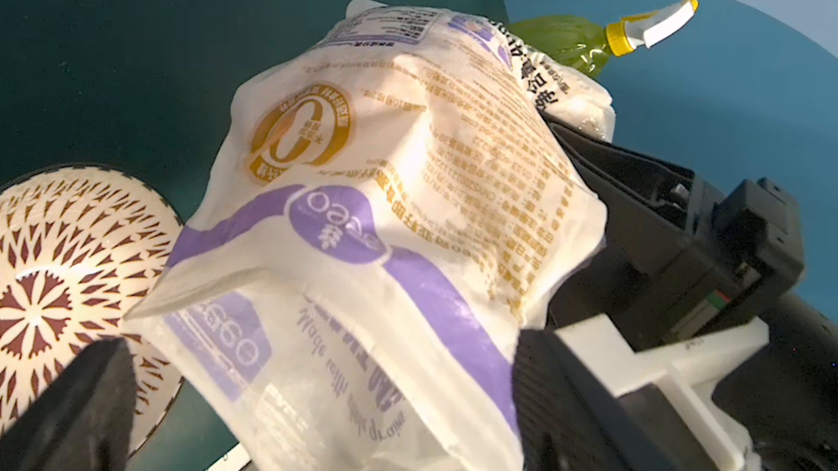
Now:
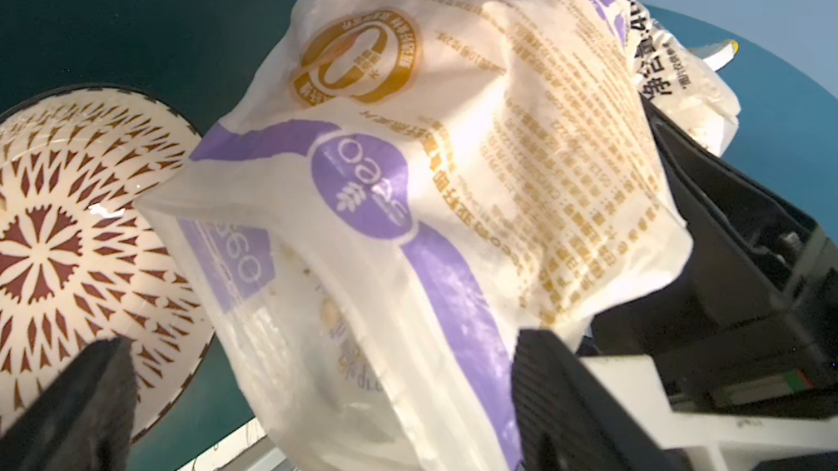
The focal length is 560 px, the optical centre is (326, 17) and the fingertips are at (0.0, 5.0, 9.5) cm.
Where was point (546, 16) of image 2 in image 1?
[444, 57]
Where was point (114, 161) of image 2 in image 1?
[88, 224]
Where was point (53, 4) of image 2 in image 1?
[19, 96]
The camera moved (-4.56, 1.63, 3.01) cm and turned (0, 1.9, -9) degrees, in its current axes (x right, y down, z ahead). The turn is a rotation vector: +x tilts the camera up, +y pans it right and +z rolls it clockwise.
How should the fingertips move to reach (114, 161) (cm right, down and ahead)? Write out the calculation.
Same point in image 1: (88, 224)
Lens distortion: small
Without the rotation = (88, 224) rotated by (0, -1.9, 9) degrees = (36, 185)
Shift in x = 36 - 114 = -78 px
Pixels from centre = 36 - 326 = -290 px
Depth = (focal length · move right - pixels from centre · move ahead) / shift = (560 · (-4.56) - (-290) · 3.01) / (-78) = (-2553.6 - (-872.9)) / (-78) = -1680.7 / (-78) = 21.5 cm
Right of the camera ≈ -8.1 cm
Down from the camera ≈ 5.2 cm
Offset = (right, down, depth) - fingertips = (-8.1, 5.2, 21.5) - (0.0, 5.0, 9.5) = (-8.1, 0.2, 12.0) cm
Between the fingers? no
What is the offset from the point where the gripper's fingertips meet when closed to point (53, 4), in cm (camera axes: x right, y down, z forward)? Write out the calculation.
Same point in image 1: (19, 96)
Lens distortion: small
Without the rotation = (19, 96) rotated by (0, -1.9, 9) degrees = (-14, 46)
Shift in x = -14 - 53 = -67 px
Pixels from centre = -14 - 326 = -340 px
Depth = (focal length · move right - pixels from centre · move ahead) / shift = (560 · (-4.56) - (-340) · 3.01) / (-67) = (-2553.6 - (-1023.4)) / (-67) = -1530.2 / (-67) = 22.8 cm
Right of the camera = (x - centre x) · depth / focal length = (53 - 326) · 22.8 / 560 = -11.1 cm
Down from the camera = (y - centre y) · depth / focal length = (4 - 17) · 22.8 / 560 = -0.5 cm
Offset = (right, down, depth) - fingertips = (-11.1, -0.5, 22.8) - (0.0, 5.0, 9.5) = (-11.1, -5.5, 13.3) cm
Between the fingers? no
